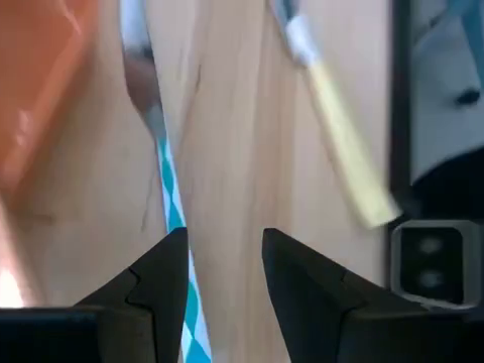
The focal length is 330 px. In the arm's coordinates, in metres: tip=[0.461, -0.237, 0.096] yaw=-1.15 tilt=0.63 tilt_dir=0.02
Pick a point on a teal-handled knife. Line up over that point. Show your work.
Teal-handled knife: at (141, 82)
Where the gripper would land: (179, 248)
Offset right in the image ≈ -0.025 m
Offset up in the image ≈ 0.094 m
Image right, in the arm's axes = (cos(yaw), sin(yaw)) = (cos(-1.15), sin(-1.15)) = (0.408, -0.913)
Image up, in the arm's axes = (-sin(yaw), cos(yaw)) = (0.913, 0.408)
Move = offset right · image right + offset up · image up = -0.025 · (0.408, -0.913) + 0.094 · (0.913, 0.408) = (0.076, 0.061) m
Target = tip + move = (0.461, -0.237) + (0.076, 0.061) = (0.537, -0.176) m
Length of the move = √(0.076² + 0.061²) = 0.097 m
Lined up to begin with (within 0.02 m)? 0.097 ≥ 0.02, so no
